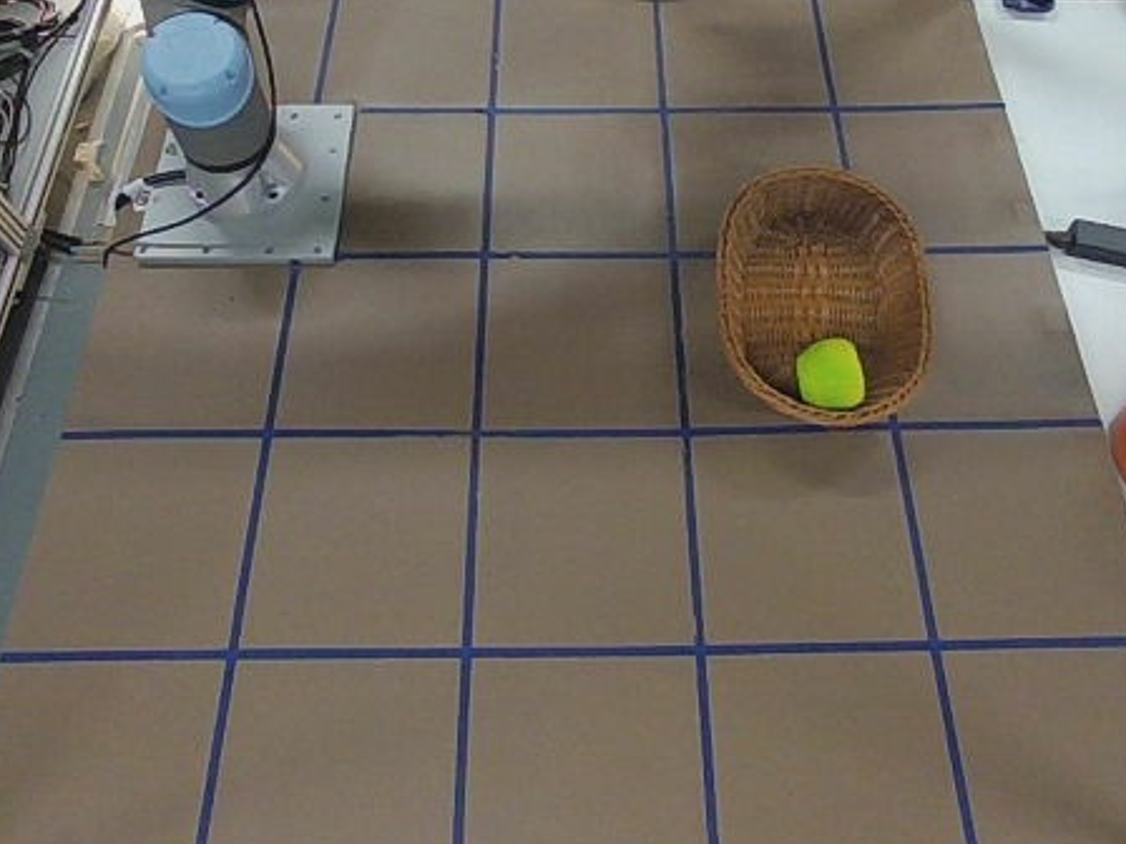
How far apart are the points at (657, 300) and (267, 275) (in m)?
0.491
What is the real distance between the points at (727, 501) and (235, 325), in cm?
62.4
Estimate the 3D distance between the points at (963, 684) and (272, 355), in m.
0.837
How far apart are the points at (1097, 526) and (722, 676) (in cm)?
44.3
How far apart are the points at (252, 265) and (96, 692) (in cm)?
50.7
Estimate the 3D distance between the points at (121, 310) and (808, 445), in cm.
84.5
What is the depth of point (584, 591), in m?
0.975
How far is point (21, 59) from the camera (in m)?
2.216
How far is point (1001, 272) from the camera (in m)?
1.161
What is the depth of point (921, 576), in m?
0.978
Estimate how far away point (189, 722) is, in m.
0.914
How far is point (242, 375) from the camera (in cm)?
110.2
